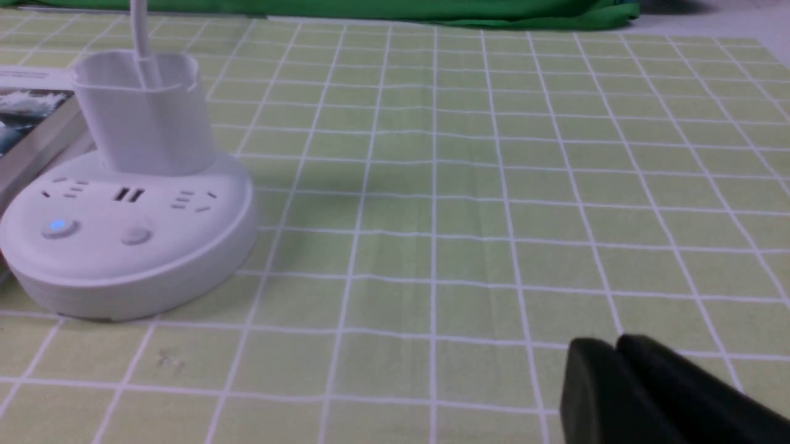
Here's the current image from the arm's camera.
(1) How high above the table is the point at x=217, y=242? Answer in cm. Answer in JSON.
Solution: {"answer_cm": 2.7}
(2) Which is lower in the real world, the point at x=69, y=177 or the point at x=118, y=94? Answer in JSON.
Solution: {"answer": "point at x=69, y=177"}
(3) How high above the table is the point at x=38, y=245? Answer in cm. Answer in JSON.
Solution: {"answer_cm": 3.2}
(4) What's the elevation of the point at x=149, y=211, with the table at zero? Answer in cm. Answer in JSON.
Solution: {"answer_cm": 3.3}
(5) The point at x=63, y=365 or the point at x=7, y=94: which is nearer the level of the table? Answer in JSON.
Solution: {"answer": "point at x=63, y=365"}
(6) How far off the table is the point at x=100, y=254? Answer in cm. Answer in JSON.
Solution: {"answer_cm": 3.2}
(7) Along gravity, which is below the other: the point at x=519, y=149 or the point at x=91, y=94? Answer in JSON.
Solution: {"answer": "point at x=519, y=149"}
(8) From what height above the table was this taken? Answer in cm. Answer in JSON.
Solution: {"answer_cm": 22.7}
